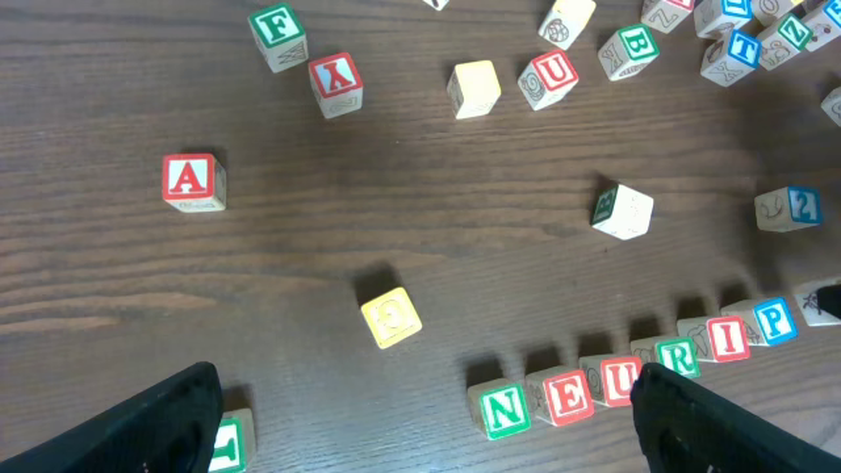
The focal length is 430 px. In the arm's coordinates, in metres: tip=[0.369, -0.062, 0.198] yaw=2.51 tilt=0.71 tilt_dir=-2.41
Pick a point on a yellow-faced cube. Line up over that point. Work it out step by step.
Yellow-faced cube: pixel (392, 319)
Going straight down, the gripper lands at: (367, 355)
Error right in the image ~ 0.013 m
Error up in the image ~ 0.023 m
Image right, in the arm's axes = (cos(yaw), sin(yaw)) = (cos(2.51), sin(2.51)) = (-0.807, 0.590)
Image up, in the arm's axes = (-sin(yaw), cos(yaw)) = (-0.590, -0.807)
Move = error right * image right + error up * image up = 0.013 * (-0.807, 0.590) + 0.023 * (-0.590, -0.807) = (-0.024, -0.011) m
Goal = tip + move = (0.369, -0.062) + (-0.024, -0.011) = (0.345, -0.073) m
Length of the move = sqrt((-0.024)**2 + (-0.011)**2) = 0.026 m
Lined up already (within 0.02 m)? 0.026 >= 0.02, so no
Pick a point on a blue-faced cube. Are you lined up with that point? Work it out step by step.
Blue-faced cube: pixel (731, 57)
Going straight down, the gripper lands at: (367, 355)
Error right in the image ~ 0.295 m
Error up in the image ~ 0.249 m
Image right, in the arm's axes = (cos(yaw), sin(yaw)) = (cos(2.51), sin(2.51)) = (-0.807, 0.590)
Image up, in the arm's axes = (-sin(yaw), cos(yaw)) = (-0.590, -0.807)
Move = error right * image right + error up * image up = 0.295 * (-0.807, 0.590) + 0.249 * (-0.590, -0.807) = (-0.385, -0.027) m
Goal = tip + move = (0.369, -0.062) + (-0.385, -0.027) = (-0.016, -0.089) m
Length of the move = sqrt((-0.385)**2 + (-0.027)**2) = 0.386 m
Lined up (within 0.02 m)? 0.386 >= 0.02, so no
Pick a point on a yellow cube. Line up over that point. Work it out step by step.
Yellow cube: pixel (475, 90)
Going straight down, the gripper lands at: (367, 355)
Error right in the image ~ 0.067 m
Error up in the image ~ 0.189 m
Image right, in the arm's axes = (cos(yaw), sin(yaw)) = (cos(2.51), sin(2.51)) = (-0.807, 0.590)
Image up, in the arm's axes = (-sin(yaw), cos(yaw)) = (-0.590, -0.807)
Move = error right * image right + error up * image up = 0.067 * (-0.807, 0.590) + 0.189 * (-0.590, -0.807) = (-0.166, -0.113) m
Goal = tip + move = (0.369, -0.062) + (-0.166, -0.113) = (0.203, -0.175) m
Length of the move = sqrt((-0.166)**2 + (-0.113)**2) = 0.201 m
Lined up already (within 0.02 m)? 0.201 >= 0.02, so no
